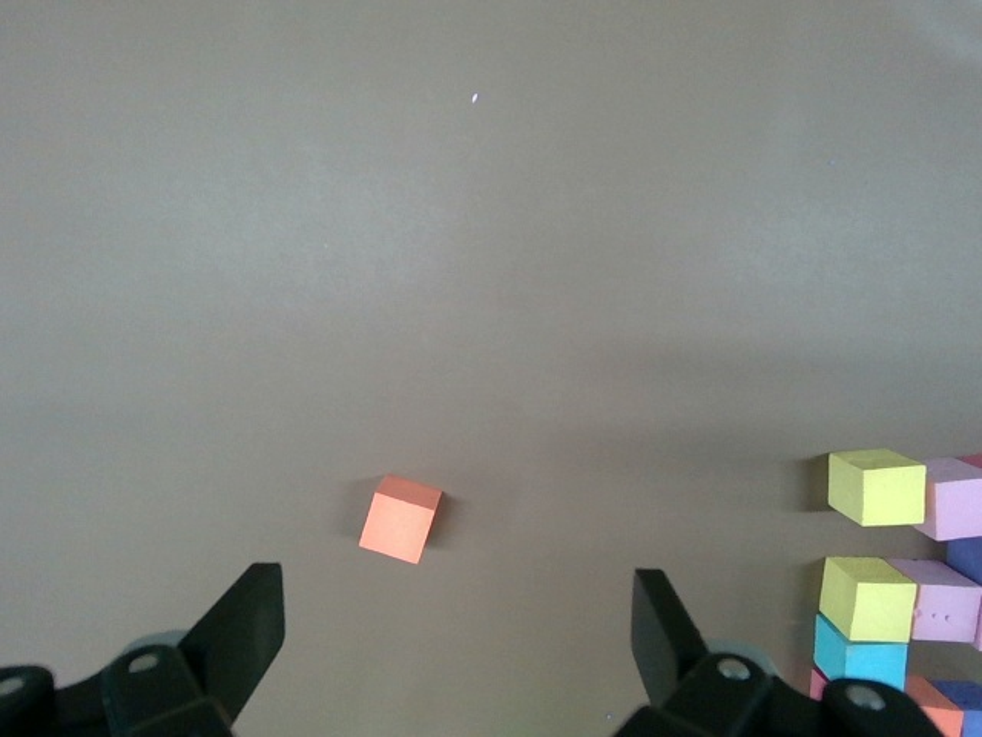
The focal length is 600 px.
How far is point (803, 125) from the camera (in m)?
0.58
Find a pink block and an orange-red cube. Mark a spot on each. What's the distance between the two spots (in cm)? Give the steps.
Pink block: at (949, 599), depth ≈ 59.0 cm
Orange-red cube: at (404, 505), depth ≈ 58.4 cm
Difference in the image plane ≈ 55.2 cm
Depth difference = 59.0 - 58.4 = 0.6 cm
Distance = √(difference in the image plane² + depth difference²) = √(55.2² + 0.6²) = 55.2 cm
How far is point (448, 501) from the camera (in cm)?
64.2
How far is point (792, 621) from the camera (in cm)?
65.7
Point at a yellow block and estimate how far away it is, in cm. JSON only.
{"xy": [878, 487], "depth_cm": 56.6}
